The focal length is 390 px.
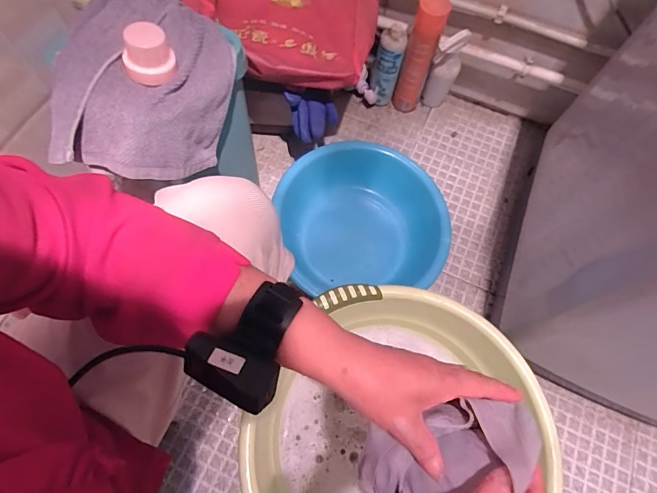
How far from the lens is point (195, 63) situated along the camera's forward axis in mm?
506

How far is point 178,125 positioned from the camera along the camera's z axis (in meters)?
0.500

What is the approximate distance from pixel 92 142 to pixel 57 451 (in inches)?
15.71

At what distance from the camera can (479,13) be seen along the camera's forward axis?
791 millimetres

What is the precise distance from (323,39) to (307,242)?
1.269ft

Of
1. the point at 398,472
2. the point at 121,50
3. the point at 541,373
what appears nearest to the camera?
the point at 398,472

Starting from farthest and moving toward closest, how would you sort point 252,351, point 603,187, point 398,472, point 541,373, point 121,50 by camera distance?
point 541,373 → point 603,187 → point 121,50 → point 398,472 → point 252,351

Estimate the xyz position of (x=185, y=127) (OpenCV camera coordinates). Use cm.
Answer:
(-18.9, -15.7, 51.1)

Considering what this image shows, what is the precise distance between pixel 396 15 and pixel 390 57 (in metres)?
0.113

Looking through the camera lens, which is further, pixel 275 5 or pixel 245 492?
pixel 275 5

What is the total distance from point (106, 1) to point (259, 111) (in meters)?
0.357

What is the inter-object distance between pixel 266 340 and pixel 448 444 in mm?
168

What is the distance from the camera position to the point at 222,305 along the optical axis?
0.963ft

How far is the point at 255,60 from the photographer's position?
62.7 cm

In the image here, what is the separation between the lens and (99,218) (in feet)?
0.919

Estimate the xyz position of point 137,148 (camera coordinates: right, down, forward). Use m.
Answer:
(-0.242, -0.125, 0.493)

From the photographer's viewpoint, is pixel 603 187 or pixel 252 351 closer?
pixel 252 351

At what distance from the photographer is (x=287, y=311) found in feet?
0.961

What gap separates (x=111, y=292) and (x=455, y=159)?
0.841 meters

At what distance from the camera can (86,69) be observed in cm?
47.6

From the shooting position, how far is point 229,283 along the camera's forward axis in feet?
0.971

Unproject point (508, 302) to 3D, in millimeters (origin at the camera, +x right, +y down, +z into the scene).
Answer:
(340, 107, 734)

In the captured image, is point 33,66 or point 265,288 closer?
point 265,288
